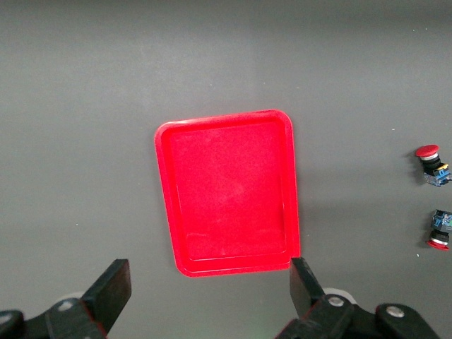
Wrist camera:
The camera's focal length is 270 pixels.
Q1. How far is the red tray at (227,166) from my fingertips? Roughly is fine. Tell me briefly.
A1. 409 mm, roughly.

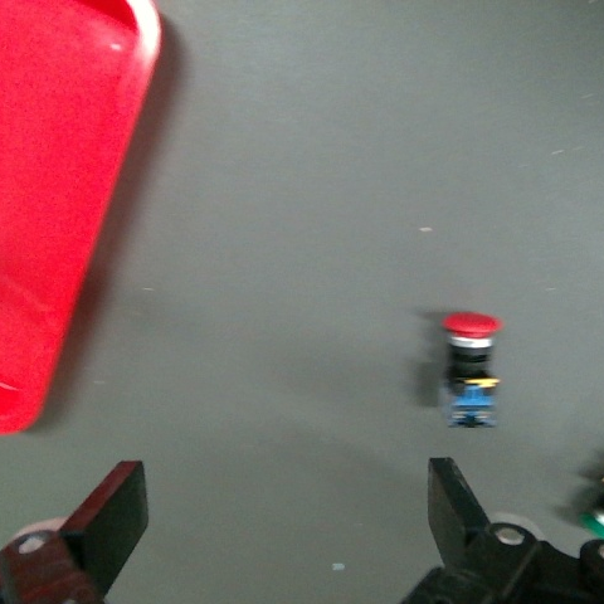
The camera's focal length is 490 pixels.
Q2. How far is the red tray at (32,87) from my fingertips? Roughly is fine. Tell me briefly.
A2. 334 mm, roughly.

